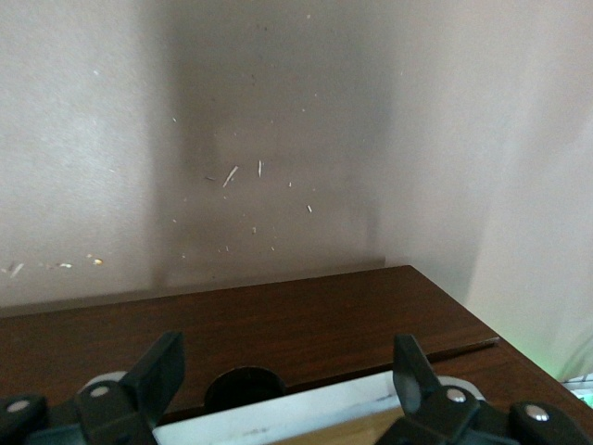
[request] What's the depth to the white handle @ <306, 409> in inches? Tell me briefly.
[reply] The depth of the white handle @ <306, 409> is 5.8in.
[request] Tell me how far into the scene the point at <260, 146> sits, measured from the camera. Report lengths in inches. Tell me briefly.
[reply] From the viewpoint of this photo, the point at <260, 146> is 9.6in away.
[request] Can you estimate how far the point at <462, 57> is from the white handle @ <306, 409> in inches? Tell me briefly.
[reply] The distance of the white handle @ <306, 409> from the point at <462, 57> is about 10.4in.
[request] Work out how far the point at <414, 427> is from the camera's viewpoint. Report lengths in inches. Tell me briefly.
[reply] Looking through the camera, the point at <414, 427> is about 3.4in away.
